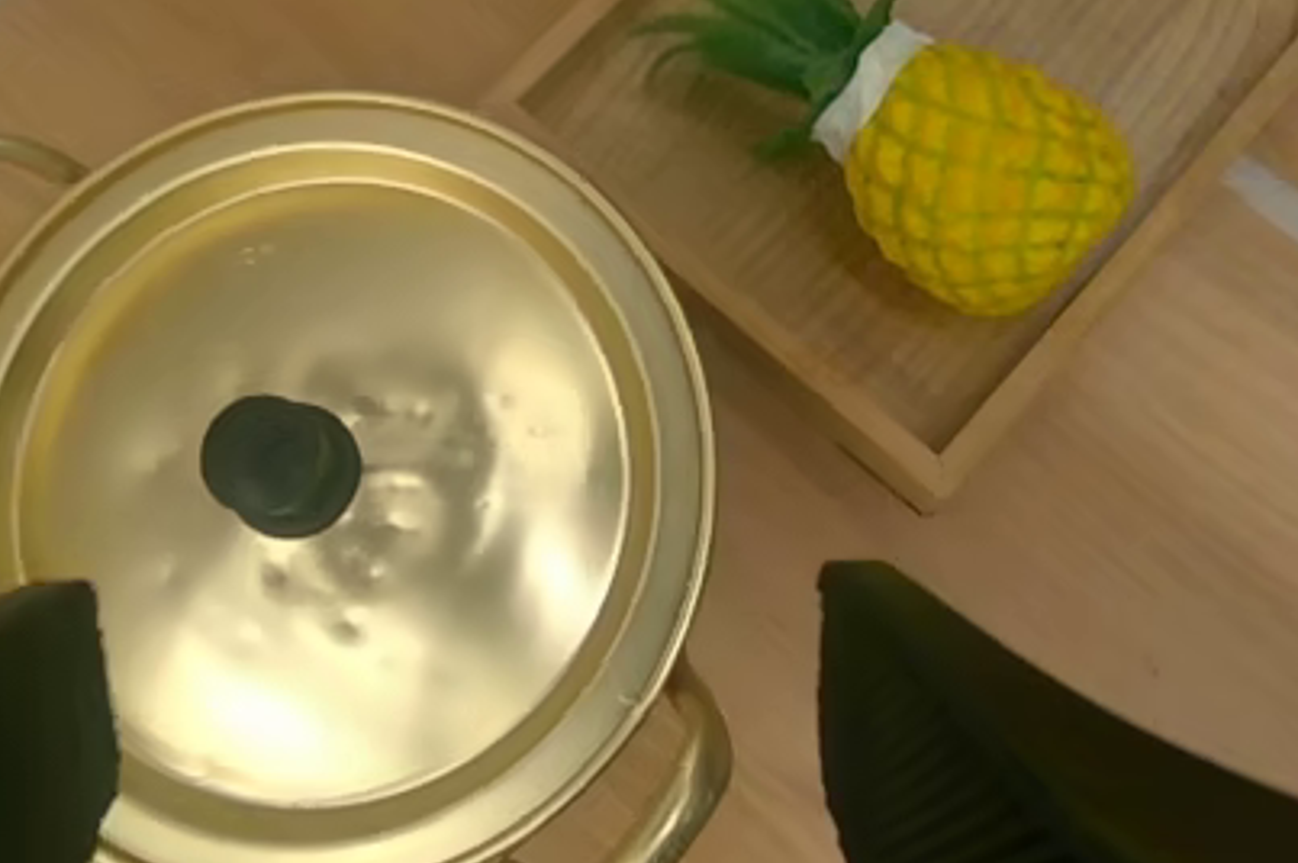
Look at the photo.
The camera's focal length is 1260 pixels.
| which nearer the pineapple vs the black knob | black knob |
